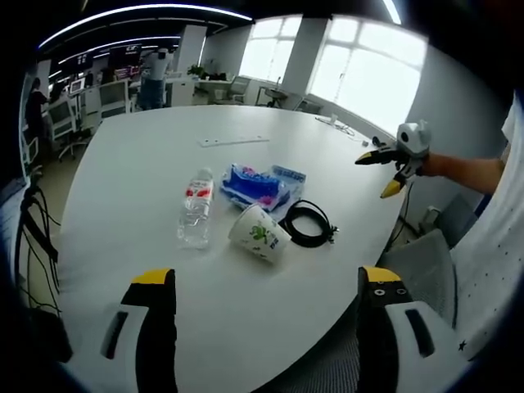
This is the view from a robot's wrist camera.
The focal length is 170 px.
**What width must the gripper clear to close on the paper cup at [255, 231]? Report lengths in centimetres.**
The paper cup at [255, 231]: about 8.2 centimeters.

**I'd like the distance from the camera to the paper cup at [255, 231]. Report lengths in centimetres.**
24.7 centimeters from the camera.

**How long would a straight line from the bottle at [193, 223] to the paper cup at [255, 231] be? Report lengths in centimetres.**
Roughly 9.4 centimeters in a straight line.

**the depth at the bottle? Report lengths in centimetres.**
Roughly 23.9 centimeters from the viewpoint.

